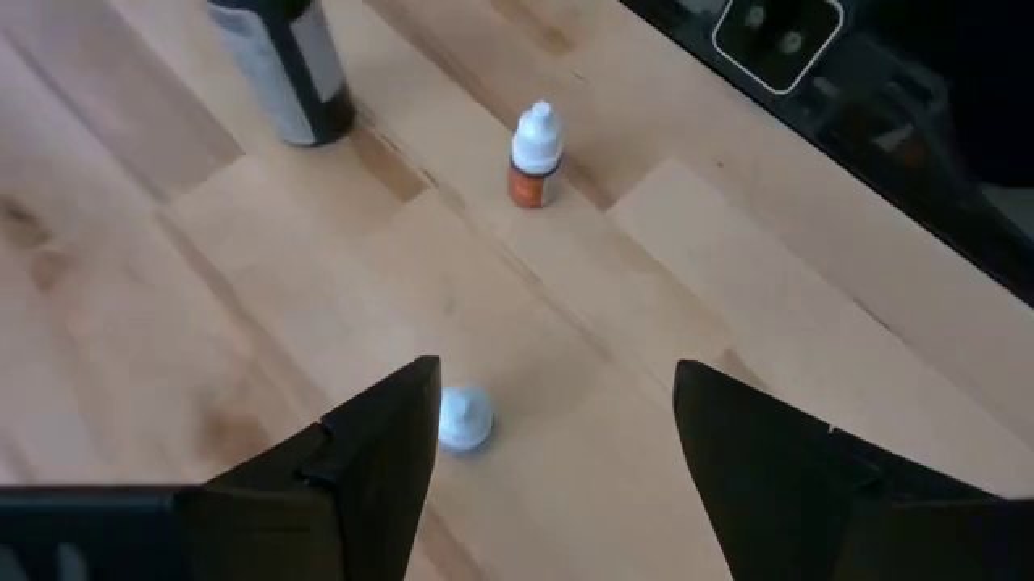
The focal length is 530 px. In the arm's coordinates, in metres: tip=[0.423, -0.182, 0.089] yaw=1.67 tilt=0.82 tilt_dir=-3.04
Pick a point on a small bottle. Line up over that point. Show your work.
Small bottle: pixel (466, 418)
Spot straight below the gripper: (554, 449)
Error right in the picture ≈ -0.024 m
Error up in the picture ≈ 0.000 m
Picture right, in the arm's axes = (cos(yaw), sin(yaw)) = (cos(1.67), sin(1.67)) = (-0.099, 0.995)
Picture up, in the arm's axes = (-sin(yaw), cos(yaw)) = (-0.995, -0.099)
Move = error right × picture right + error up × picture up = -0.024 × (-0.099, 0.995) + 0.000 × (-0.995, -0.099) = (0.002, -0.024) m
Goal = tip + move = (0.423, -0.182) + (0.002, -0.024) = (0.425, -0.206) m
Length of the move = √(0.002² + (-0.024)²) = 0.024 m
Lined up to begin with (within 0.02 m)? 0.024 ≥ 0.02, so no
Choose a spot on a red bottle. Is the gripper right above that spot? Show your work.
Red bottle: pixel (533, 157)
Spot straight below the gripper: (554, 449)
Error right in the picture ≈ -0.006 m
Error up in the picture ≈ 0.091 m
Picture right, in the arm's axes = (cos(yaw), sin(yaw)) = (cos(1.67), sin(1.67)) = (-0.099, 0.995)
Picture up, in the arm's axes = (-sin(yaw), cos(yaw)) = (-0.995, -0.099)
Move = error right × picture right + error up × picture up = -0.006 × (-0.099, 0.995) + 0.091 × (-0.995, -0.099) = (-0.090, -0.015) m
Goal = tip + move = (0.423, -0.182) + (-0.090, -0.015) = (0.333, -0.197) m
Length of the move = √((-0.090)² + (-0.015)²) = 0.091 m
Lined up (within 0.02 m)? 0.091 ≥ 0.02, so no
